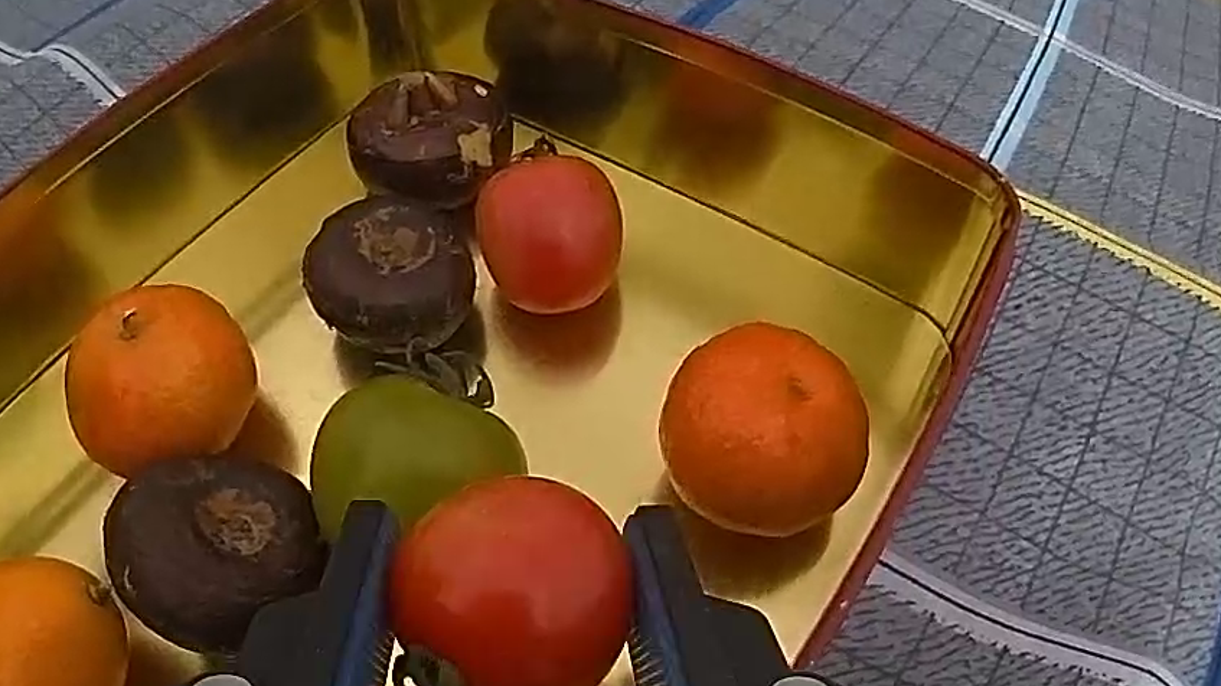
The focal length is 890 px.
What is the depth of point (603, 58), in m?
0.205
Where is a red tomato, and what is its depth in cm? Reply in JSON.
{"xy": [511, 598], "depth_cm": 9.8}
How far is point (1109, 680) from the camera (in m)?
0.130
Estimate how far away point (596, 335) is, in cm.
19.8
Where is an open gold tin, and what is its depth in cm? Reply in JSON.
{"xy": [792, 130], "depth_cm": 18.3}
